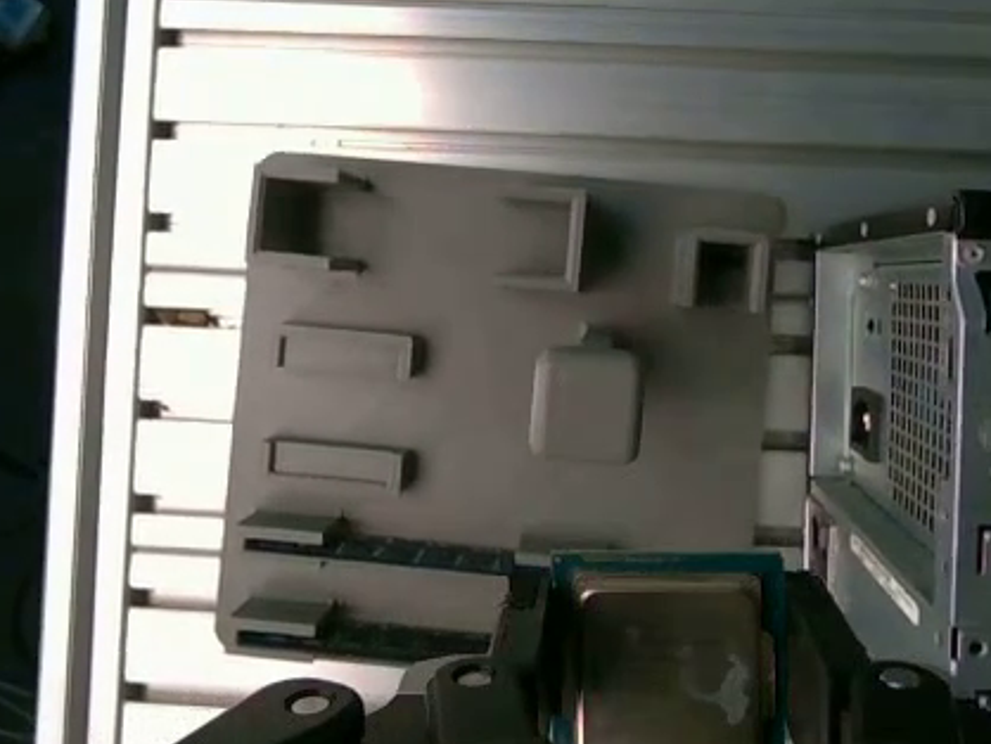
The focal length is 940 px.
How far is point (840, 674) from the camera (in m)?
0.121
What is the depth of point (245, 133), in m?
0.401
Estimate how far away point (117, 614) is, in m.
0.395
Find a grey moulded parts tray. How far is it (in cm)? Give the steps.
Position in the image: (499, 366)
Edge pixels: (237, 399), (762, 442)
Apparent size = sqrt((762 - 237)^2 + (442 - 399)^2) = 527 px
Physical size ≈ 21.7 cm
Depth = focal length * physical size / apparent size = 940 * 21.7 / 527 = 38.7 cm
